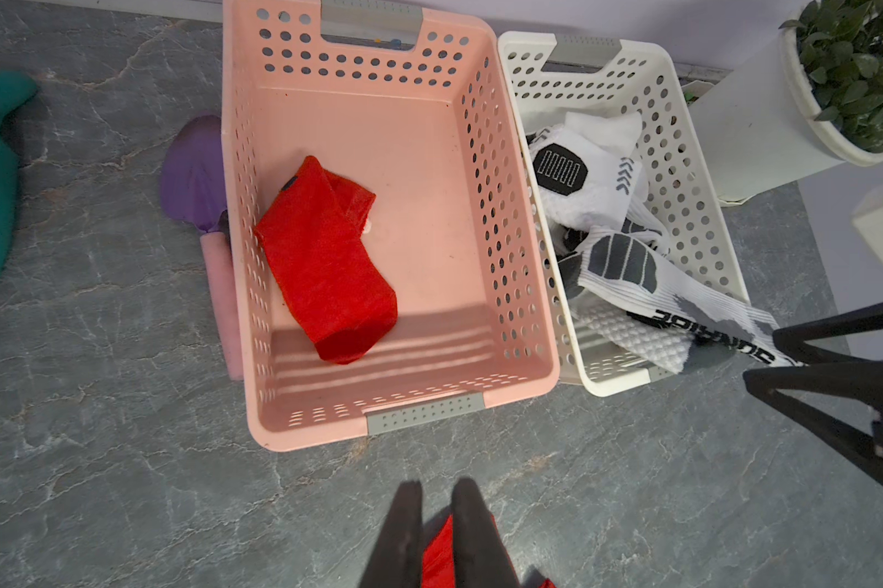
Taking the gripper as zero, is the white sock at (625, 272)'s sideways error toward the camera's left or right?
Right.
From the camera's view, is it false that the white sock at (625, 272) is to the left of the gripper?
Yes.
Would a rule saying the gripper must be to the left of the red sock at (339, 298), in the camera's view, be satisfied?
No.
